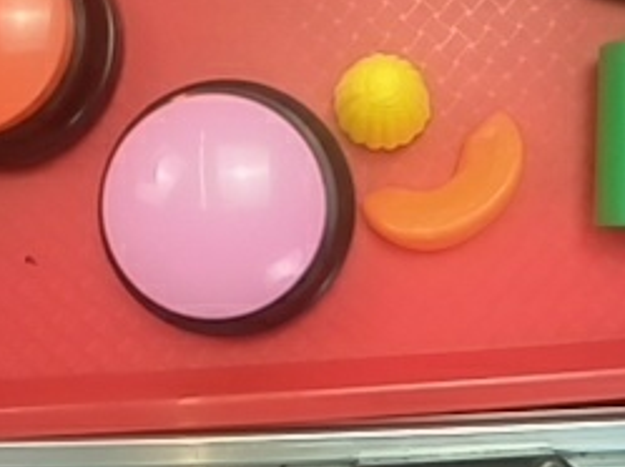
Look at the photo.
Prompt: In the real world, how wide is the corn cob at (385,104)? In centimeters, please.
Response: My estimate is 3.2 cm.

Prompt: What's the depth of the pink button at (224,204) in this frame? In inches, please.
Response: It's about 10.1 in away.

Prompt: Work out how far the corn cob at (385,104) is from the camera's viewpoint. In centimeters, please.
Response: 27.3 cm.

